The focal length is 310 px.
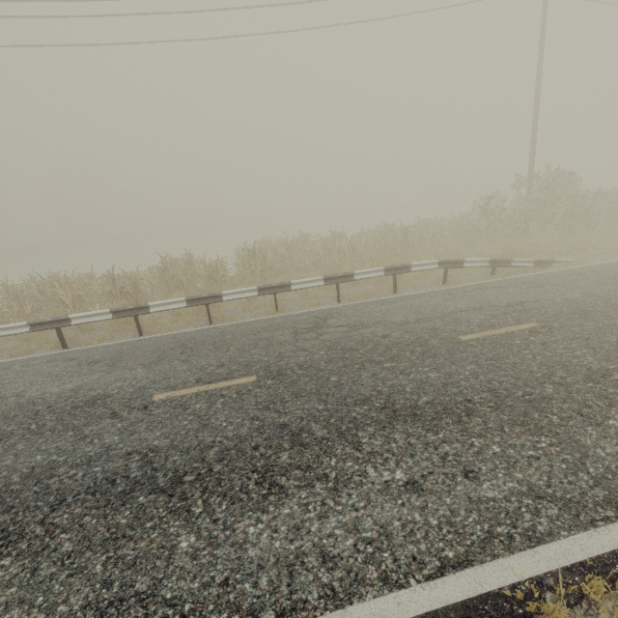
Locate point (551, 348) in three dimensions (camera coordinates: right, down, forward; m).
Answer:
(4.33, 0.70, 5.50)

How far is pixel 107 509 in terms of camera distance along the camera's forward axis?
3369mm

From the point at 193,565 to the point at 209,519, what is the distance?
16.4 inches

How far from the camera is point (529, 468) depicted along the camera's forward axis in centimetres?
333

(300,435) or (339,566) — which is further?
(300,435)

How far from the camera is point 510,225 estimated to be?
54.9 feet

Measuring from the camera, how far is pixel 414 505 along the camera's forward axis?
10.1 ft

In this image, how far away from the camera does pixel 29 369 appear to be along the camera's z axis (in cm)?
718

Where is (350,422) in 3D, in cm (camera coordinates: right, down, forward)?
(56, 156, 425)

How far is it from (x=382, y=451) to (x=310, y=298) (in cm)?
748

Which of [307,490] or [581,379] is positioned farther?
[581,379]

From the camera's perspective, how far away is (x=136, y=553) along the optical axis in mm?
2908

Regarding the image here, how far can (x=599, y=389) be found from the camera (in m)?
4.37

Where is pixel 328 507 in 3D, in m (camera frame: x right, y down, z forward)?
(0.20, 2.02, 3.15)

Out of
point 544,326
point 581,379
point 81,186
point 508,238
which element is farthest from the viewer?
point 81,186

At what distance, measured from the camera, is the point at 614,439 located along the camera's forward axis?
3570 mm

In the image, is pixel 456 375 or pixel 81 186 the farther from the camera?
pixel 81 186

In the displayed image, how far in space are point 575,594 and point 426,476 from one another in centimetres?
131

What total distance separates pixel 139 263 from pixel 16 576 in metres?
32.2

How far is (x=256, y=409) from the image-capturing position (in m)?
4.71

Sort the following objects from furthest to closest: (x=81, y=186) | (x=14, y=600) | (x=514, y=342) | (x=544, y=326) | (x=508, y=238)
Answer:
(x=81, y=186) > (x=508, y=238) > (x=544, y=326) > (x=514, y=342) > (x=14, y=600)
